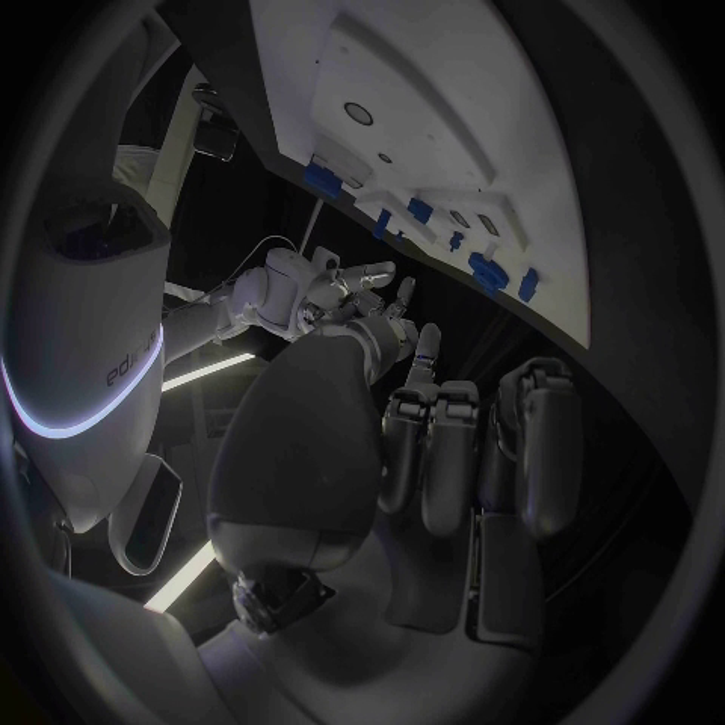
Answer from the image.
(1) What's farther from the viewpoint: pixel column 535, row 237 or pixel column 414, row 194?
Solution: Pixel column 414, row 194.
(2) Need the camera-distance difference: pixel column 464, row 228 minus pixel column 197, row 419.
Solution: -155.5cm.
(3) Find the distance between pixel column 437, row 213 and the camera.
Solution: 19.3cm.
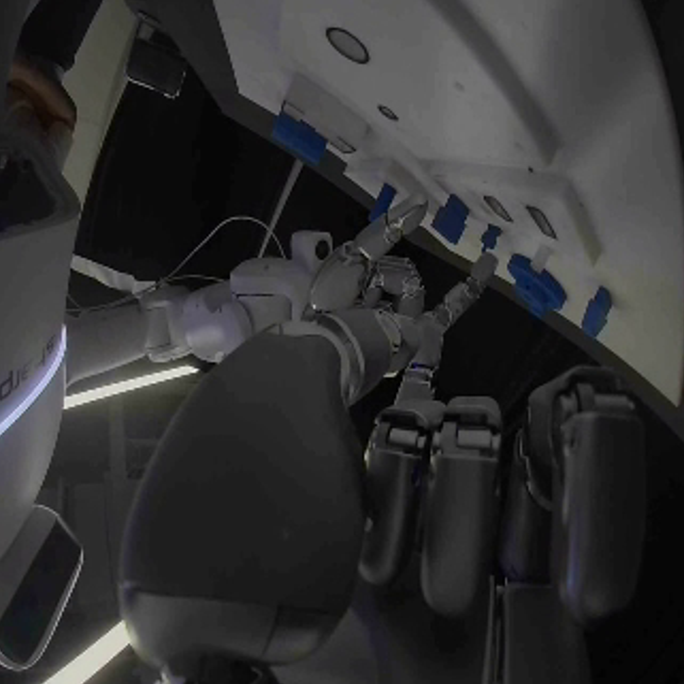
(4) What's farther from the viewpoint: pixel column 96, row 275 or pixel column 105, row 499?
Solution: Pixel column 105, row 499.
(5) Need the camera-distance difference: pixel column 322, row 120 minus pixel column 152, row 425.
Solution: -189.6cm.
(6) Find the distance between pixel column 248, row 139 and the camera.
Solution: 117.5cm.
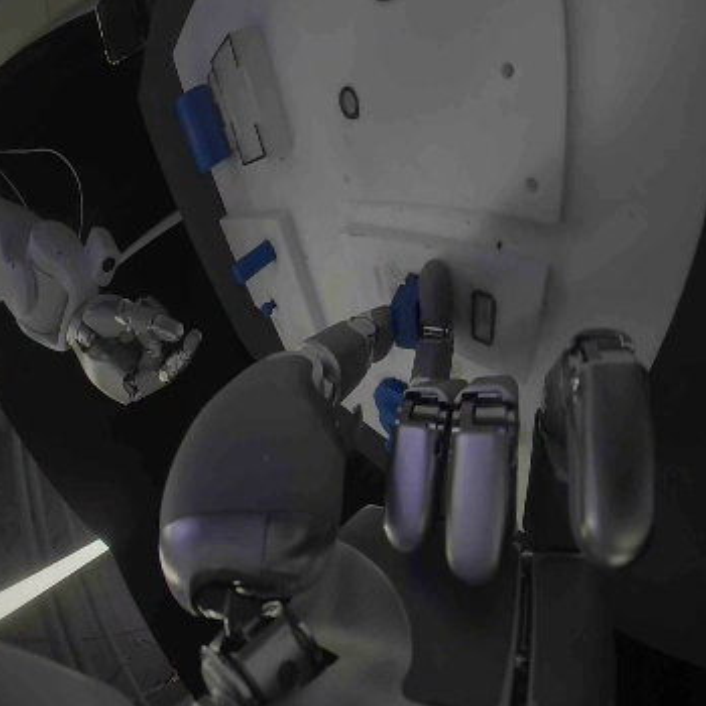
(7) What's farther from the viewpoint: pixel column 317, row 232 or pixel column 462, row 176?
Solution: Pixel column 317, row 232.
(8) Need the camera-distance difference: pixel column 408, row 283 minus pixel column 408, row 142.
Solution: 3.8cm.
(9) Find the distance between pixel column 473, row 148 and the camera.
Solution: 8.1cm.
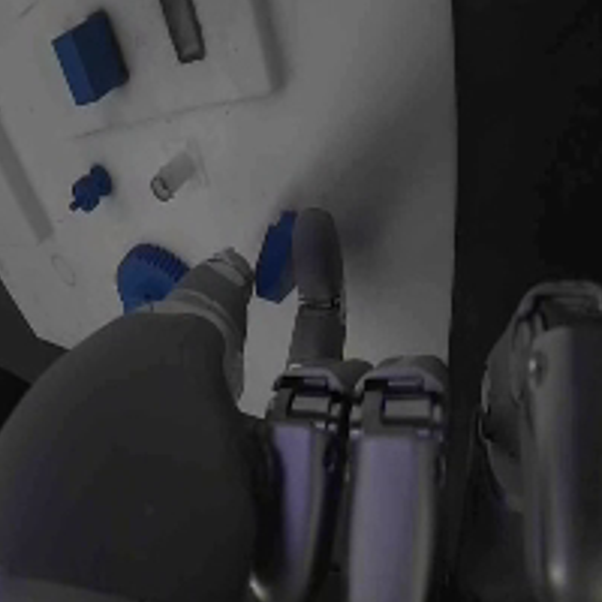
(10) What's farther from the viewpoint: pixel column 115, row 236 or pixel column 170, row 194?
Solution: Pixel column 115, row 236.
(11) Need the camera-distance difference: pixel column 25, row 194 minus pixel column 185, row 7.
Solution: 9.9cm.
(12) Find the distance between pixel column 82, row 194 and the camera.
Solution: 17.3cm.
